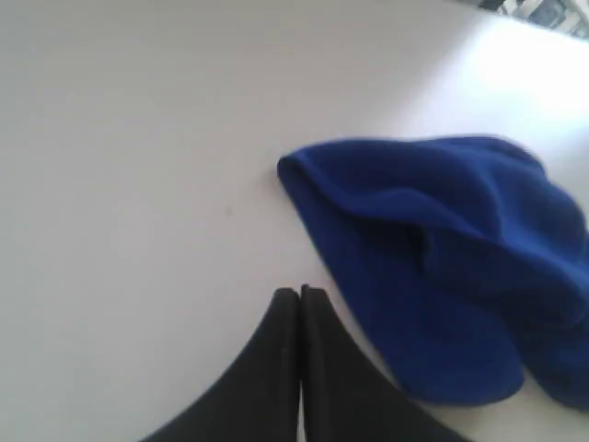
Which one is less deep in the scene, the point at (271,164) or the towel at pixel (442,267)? towel at pixel (442,267)
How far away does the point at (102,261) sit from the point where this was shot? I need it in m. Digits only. 0.232
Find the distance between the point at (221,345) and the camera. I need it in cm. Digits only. 23.0
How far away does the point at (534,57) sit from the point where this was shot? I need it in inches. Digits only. 25.8
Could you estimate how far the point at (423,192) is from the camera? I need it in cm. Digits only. 29.2
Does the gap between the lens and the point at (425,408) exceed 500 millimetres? no
